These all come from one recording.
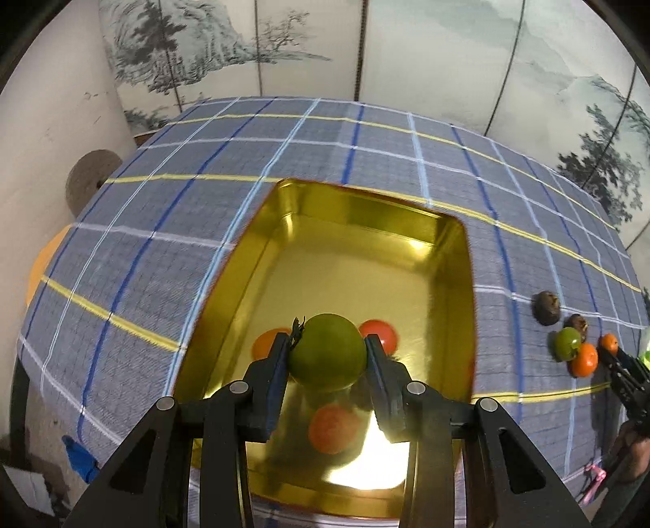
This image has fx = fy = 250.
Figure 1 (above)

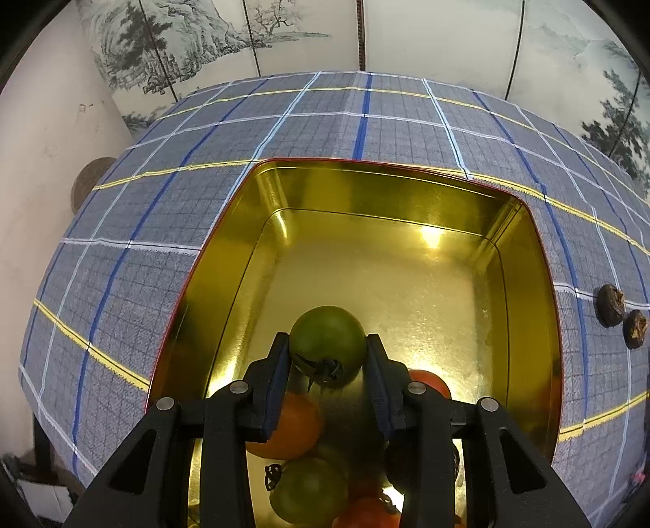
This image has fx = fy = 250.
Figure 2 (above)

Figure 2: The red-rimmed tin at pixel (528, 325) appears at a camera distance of 10.2 cm.
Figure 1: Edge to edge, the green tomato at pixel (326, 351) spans 3.2 cm.
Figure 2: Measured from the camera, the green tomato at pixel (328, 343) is 10.1 cm away.
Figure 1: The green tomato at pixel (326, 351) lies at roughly 9.7 cm from the camera.
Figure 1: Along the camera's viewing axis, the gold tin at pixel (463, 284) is 17.7 cm out.
